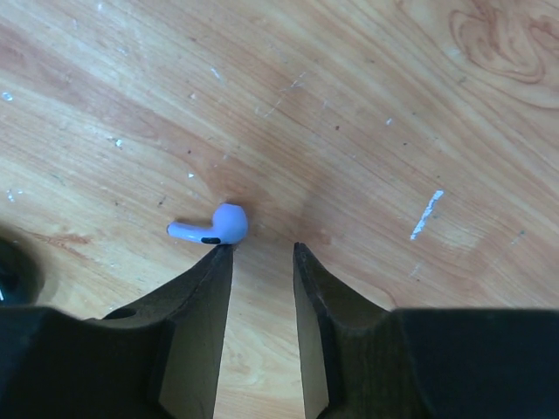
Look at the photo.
[INFO] left or right the earbud at (230,229): left
